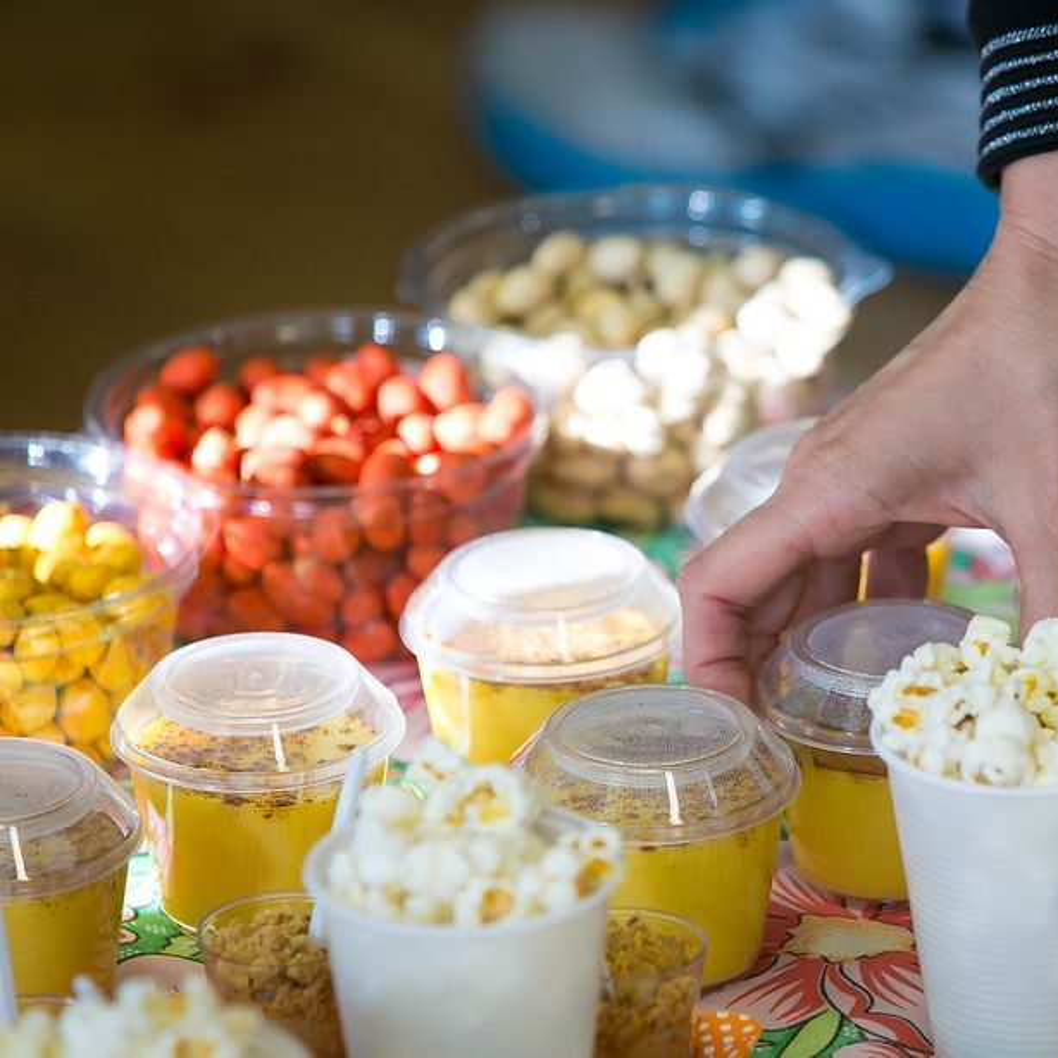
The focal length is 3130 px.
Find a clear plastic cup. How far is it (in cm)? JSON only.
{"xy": [245, 759], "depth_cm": 72.8}
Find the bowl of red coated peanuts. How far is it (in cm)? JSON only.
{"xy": [324, 460], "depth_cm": 89.4}
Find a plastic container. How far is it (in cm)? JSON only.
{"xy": [621, 385], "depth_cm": 97.1}
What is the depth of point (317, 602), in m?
0.870
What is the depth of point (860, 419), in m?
0.768
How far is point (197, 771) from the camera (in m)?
0.723
